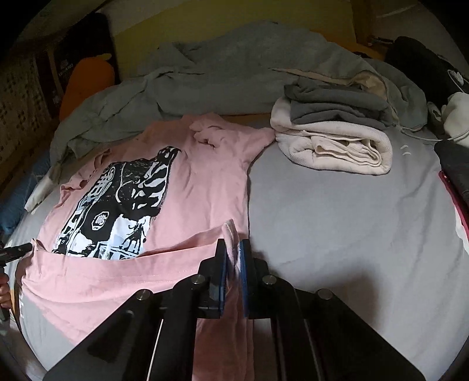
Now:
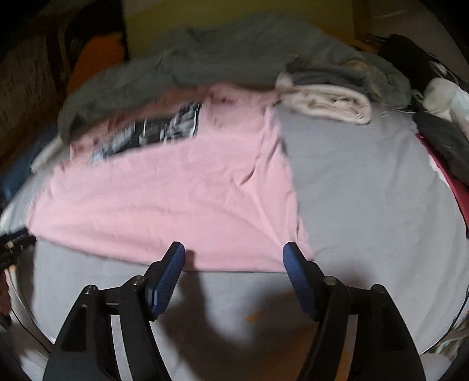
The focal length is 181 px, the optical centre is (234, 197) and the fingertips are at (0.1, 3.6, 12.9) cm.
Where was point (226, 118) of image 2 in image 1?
[203, 173]
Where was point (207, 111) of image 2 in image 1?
[181, 163]
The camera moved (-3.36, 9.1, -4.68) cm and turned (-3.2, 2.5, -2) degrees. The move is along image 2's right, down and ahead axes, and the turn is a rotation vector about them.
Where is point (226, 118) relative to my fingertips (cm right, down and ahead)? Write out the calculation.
Match in image 1: (203, 173)
Lens distortion: too large to triangulate
Depth by eye ≈ 25.5 cm
Right of the camera ≈ -1.2 cm
Down from the camera ≈ -12.0 cm
Offset = (right, down, depth) − fingertips = (-1.2, -12.0, 25.5) − (0.1, 3.6, 12.9) = (-1.3, -15.6, 12.6) cm
Between the fingers? no
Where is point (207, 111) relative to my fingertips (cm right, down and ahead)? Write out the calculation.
Match in image 1: (181, 163)
Lens distortion: too large to triangulate
Depth by eye ≈ 29.3 cm
Right of the camera ≈ -4.8 cm
Down from the camera ≈ -15.5 cm
Offset = (right, down, depth) − fingertips = (-4.8, -15.5, 29.3) − (0.1, 3.6, 12.9) = (-4.9, -19.1, 16.4) cm
Between the fingers? no
